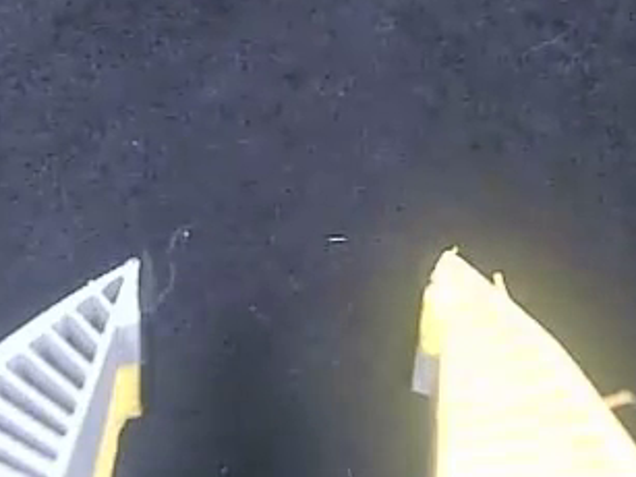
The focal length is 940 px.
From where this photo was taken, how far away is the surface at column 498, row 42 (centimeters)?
Approx. 17.4 centimeters
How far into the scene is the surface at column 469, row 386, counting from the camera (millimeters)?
Approx. 107 millimeters
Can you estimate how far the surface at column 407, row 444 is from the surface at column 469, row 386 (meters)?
Approx. 0.064 meters
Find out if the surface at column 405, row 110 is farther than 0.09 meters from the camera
Yes
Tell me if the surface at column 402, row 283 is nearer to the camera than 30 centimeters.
Yes
